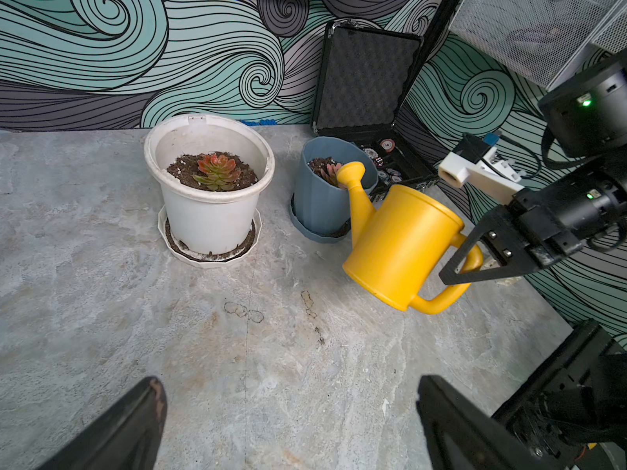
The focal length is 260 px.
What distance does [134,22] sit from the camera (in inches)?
17.39

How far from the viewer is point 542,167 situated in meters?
0.660

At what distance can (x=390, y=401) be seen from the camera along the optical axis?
14.82 inches

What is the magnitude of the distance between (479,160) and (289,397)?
1.152ft

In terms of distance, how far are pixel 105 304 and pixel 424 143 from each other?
35.15 inches

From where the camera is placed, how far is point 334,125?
715 millimetres

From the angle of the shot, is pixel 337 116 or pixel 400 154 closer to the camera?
pixel 337 116

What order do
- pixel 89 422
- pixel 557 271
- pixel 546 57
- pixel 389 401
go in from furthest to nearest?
pixel 557 271 → pixel 546 57 → pixel 389 401 → pixel 89 422

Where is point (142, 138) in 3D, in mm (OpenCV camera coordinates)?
(-350, -184, 510)

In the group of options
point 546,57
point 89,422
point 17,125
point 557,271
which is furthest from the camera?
point 557,271

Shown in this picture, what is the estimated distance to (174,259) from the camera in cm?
38.7

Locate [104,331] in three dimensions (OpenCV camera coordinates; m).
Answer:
(-0.261, 0.112, 0.304)

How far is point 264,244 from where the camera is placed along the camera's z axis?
46.0 cm

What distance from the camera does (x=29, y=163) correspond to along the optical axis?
1.304ft

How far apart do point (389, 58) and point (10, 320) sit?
86.2cm

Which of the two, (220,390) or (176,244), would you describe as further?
(176,244)

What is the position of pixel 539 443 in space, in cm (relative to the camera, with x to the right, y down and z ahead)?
(32.0, 27.9, 39.9)

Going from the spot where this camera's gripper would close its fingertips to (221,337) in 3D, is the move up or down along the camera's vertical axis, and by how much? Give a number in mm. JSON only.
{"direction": "down", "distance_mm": 79}

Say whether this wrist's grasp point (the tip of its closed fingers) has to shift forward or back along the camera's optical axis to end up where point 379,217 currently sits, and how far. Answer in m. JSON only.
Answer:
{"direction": "forward", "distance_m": 0.239}

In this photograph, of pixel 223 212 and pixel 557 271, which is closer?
pixel 223 212

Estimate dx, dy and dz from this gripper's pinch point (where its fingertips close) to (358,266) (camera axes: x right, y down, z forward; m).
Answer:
(0.062, -0.016, 0.233)

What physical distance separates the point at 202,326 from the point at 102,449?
313mm

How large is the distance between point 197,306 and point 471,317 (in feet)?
1.607

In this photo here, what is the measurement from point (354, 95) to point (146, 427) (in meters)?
0.746

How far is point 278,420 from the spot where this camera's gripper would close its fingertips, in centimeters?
27.6

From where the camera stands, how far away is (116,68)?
468 mm

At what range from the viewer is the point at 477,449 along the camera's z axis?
2.71 inches
